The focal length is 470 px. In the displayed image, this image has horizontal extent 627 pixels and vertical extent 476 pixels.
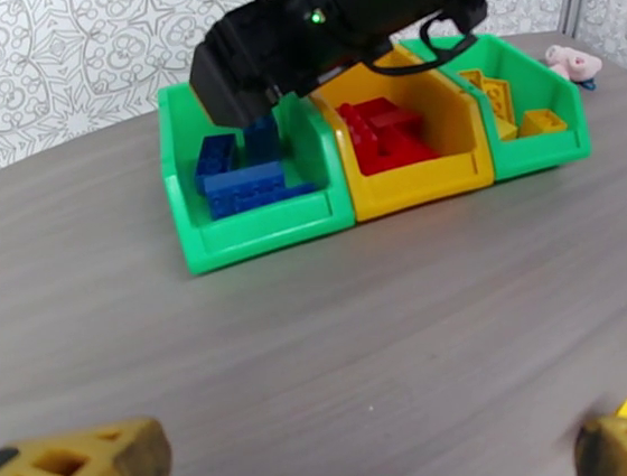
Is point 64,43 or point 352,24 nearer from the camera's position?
point 352,24

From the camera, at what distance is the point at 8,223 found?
0.398m

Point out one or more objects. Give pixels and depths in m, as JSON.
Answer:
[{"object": "yellow plastic bin", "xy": [419, 185], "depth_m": 0.337}]

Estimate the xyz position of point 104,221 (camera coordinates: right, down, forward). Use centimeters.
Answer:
(-19.0, -1.4, 39.0)

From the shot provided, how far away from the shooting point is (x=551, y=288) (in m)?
0.306

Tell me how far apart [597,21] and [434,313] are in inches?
28.65

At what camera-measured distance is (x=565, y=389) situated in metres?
0.248

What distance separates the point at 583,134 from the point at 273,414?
355 mm

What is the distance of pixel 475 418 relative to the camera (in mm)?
244

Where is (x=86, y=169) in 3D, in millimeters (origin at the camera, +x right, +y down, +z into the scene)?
(-246, -71, 452)

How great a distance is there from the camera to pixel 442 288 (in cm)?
31.5

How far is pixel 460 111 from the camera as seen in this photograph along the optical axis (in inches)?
14.01

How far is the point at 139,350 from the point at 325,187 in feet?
0.569

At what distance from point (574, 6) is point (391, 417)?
0.813 metres

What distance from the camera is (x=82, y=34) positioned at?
0.457 m

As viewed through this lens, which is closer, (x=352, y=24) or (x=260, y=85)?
(x=352, y=24)

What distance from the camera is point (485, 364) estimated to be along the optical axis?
270 millimetres

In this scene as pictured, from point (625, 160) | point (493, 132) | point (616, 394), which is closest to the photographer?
point (616, 394)
